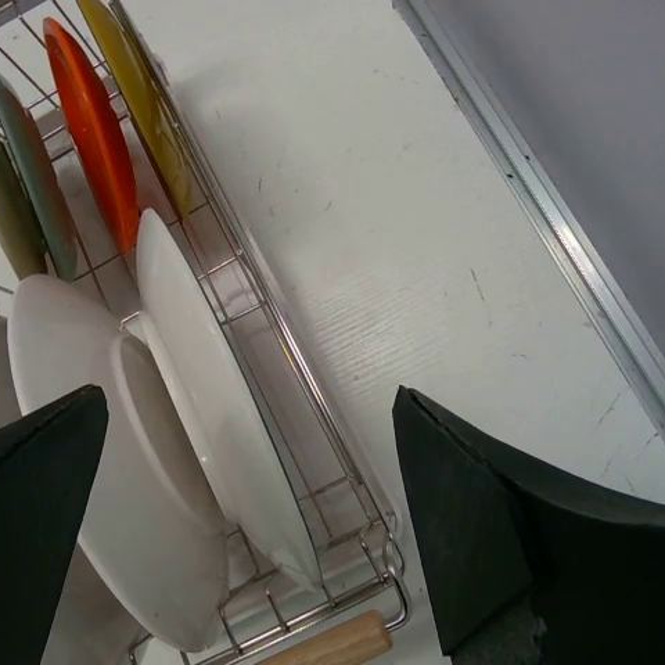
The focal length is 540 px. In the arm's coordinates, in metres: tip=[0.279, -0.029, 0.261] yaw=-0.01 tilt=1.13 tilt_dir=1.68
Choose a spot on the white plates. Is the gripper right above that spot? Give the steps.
White plates: at (205, 363)
Going straight down, the gripper lands at: (342, 443)
Offset right in the image ≈ -0.031 m
Offset up in the image ≈ 0.022 m
Image right, in the arm's axes = (cos(yaw), sin(yaw)) = (cos(-0.01), sin(-0.01)) = (1.000, -0.010)
Image up, in the arm's axes = (-sin(yaw), cos(yaw)) = (0.010, 1.000)
Move = offset right · image right + offset up · image up = -0.031 · (1.000, -0.010) + 0.022 · (0.010, 1.000) = (-0.031, 0.022) m
Target = tip + move = (0.279, -0.029) + (-0.031, 0.022) = (0.248, -0.007) m
Length of the move = √((-0.031)² + 0.022²) = 0.038 m
Lined up (within 0.02 m)? 0.038 ≥ 0.02, so no
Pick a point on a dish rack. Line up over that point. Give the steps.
Dish rack: at (334, 646)
Going straight down, the gripper lands at: (342, 443)
Offset right in the image ≈ 0.014 m
Offset up in the image ≈ -0.081 m
Image right, in the arm's axes = (cos(yaw), sin(yaw)) = (cos(-0.01), sin(-0.01)) = (1.000, -0.010)
Image up, in the arm's axes = (-sin(yaw), cos(yaw)) = (0.010, 1.000)
Move = offset right · image right + offset up · image up = 0.014 · (1.000, -0.010) + (-0.081) · (0.010, 1.000) = (0.013, -0.081) m
Target = tip + move = (0.279, -0.029) + (0.013, -0.081) = (0.292, -0.110) m
Length of the move = √(0.013² + (-0.081)²) = 0.082 m
Lined up before the move (within 0.02 m)? 0.082 ≥ 0.02, so no
